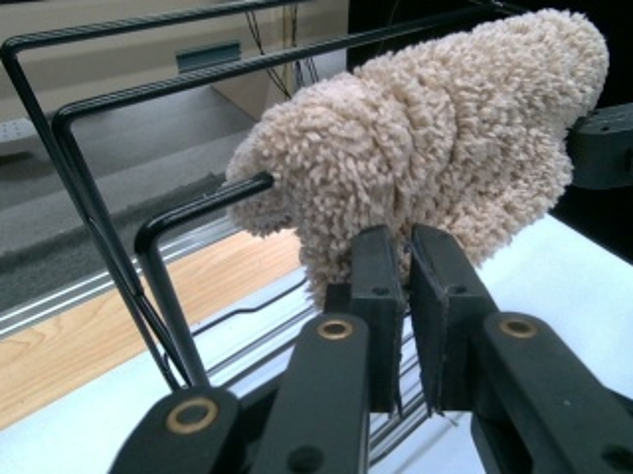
Camera distance of the towel located at [430, 149]? No need to be exact. Reply in plain English. -> Roughly 125mm from the viewpoint.
How much extra depth does point [234, 46] have over point [432, 285]? No need to be exact. Reply in plain English. -> Roughly 1304mm.
How far is point [236, 24] located from the towel located at [430, 149]? No need to be exact. Reply in plain English. -> Around 1401mm.
Checking: how far is point [236, 24] from my camera right now? No need to be exact. Reply in plain English. -> Point [236, 24] sits about 1346mm away.
How far does point [420, 145] lie from the point of view of this shot? No need to be exact. Reply in plain English. -> Roughly 125mm.
